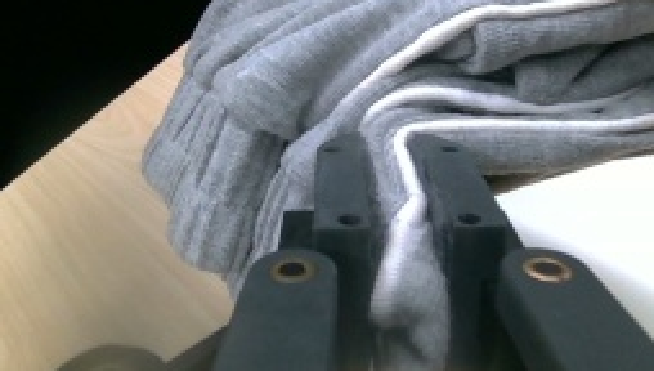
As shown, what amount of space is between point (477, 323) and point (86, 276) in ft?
1.269

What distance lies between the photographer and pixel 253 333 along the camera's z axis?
64 mm

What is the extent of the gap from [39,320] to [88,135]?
200 mm

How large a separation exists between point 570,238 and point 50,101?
1170mm

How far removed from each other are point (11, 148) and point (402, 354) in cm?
133.2

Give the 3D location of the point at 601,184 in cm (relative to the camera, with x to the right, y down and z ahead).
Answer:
(15.6, -0.1, 31.5)

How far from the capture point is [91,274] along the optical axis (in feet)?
1.358

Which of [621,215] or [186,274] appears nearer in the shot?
[621,215]

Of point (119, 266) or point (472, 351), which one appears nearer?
point (472, 351)

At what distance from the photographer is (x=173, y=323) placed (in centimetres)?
35.8

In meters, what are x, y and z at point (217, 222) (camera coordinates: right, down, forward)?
(-0.036, 0.012, 0.186)

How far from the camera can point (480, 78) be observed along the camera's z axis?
0.141 meters

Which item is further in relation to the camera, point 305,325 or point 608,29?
point 608,29

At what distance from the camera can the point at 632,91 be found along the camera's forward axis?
0.475 ft

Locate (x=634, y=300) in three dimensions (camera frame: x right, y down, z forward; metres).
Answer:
(0.149, 0.055, 0.270)

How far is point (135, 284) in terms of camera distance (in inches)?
15.43

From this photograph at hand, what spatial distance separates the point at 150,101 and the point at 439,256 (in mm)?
496

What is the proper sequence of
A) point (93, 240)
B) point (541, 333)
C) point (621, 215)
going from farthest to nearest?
point (93, 240) > point (621, 215) > point (541, 333)

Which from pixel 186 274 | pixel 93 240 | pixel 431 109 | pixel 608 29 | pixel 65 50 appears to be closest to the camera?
pixel 608 29

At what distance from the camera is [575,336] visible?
6.2 centimetres

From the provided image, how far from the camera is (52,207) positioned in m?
0.484

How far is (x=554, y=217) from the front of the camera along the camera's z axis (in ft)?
1.024
